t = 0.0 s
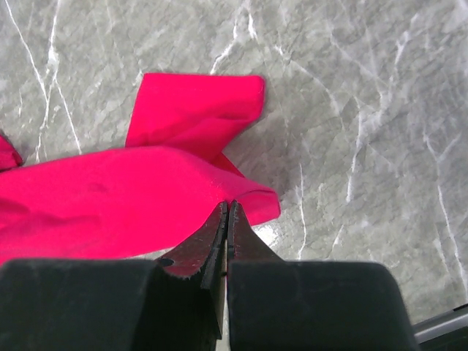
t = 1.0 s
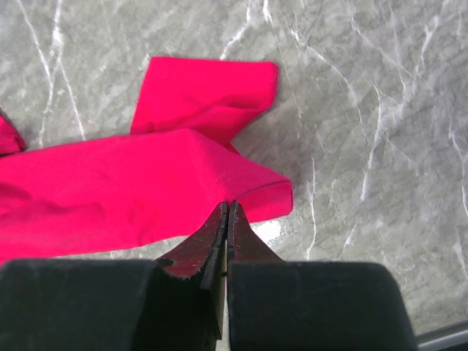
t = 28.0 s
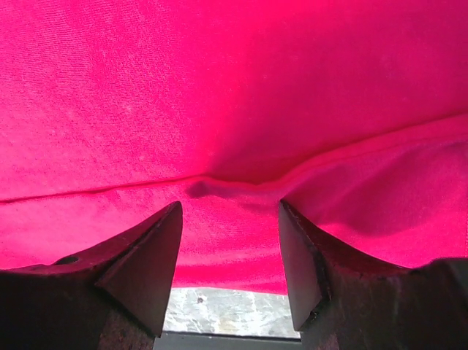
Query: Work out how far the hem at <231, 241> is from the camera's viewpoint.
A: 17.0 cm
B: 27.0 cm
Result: A
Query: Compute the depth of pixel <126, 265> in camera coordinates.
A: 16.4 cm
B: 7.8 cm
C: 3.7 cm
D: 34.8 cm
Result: B
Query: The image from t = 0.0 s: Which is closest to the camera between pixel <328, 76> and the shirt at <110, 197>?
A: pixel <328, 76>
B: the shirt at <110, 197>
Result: A
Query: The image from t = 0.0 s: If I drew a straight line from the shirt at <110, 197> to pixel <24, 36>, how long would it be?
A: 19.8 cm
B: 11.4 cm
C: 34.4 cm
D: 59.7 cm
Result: A
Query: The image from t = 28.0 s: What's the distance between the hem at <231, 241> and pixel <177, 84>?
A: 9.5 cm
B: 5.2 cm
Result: A
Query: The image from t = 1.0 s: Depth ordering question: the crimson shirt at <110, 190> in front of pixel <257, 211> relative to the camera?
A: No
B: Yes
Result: A
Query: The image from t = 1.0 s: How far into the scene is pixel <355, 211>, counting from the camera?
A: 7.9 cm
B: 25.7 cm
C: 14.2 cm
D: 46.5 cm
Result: B
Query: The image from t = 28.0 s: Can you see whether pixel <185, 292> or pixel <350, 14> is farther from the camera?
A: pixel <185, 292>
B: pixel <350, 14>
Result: A
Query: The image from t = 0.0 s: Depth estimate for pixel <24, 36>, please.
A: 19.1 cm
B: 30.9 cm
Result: B
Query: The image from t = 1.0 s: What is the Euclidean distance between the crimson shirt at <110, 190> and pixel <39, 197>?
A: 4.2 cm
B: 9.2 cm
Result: B
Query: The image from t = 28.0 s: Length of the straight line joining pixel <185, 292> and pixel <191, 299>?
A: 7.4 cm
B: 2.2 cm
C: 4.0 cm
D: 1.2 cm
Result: D
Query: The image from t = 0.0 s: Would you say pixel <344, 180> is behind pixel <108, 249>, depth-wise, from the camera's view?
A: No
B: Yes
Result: A
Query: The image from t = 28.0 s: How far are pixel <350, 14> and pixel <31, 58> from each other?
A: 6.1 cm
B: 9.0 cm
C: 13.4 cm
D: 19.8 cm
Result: C
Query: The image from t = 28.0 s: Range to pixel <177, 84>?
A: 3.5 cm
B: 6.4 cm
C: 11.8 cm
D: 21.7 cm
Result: C
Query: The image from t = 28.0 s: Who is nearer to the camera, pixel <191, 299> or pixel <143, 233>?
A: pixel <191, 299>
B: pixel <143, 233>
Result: B
